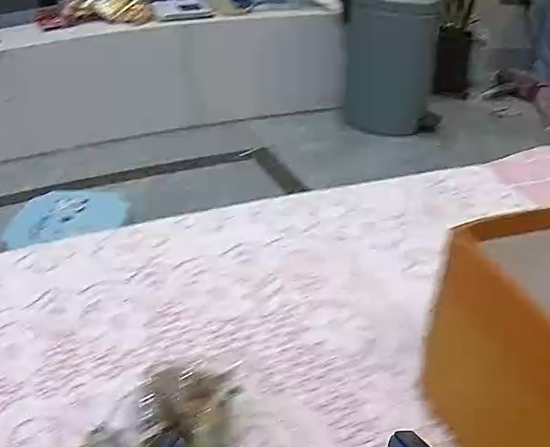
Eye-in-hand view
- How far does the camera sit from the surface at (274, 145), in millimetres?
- 1683 millimetres
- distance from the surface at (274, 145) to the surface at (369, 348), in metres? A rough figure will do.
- 1.31 metres
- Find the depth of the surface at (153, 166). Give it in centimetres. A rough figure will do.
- 156 centimetres
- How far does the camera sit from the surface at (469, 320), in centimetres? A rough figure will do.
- 31 centimetres
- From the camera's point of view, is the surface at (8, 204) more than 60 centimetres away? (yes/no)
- yes
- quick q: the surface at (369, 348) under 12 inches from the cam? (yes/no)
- no
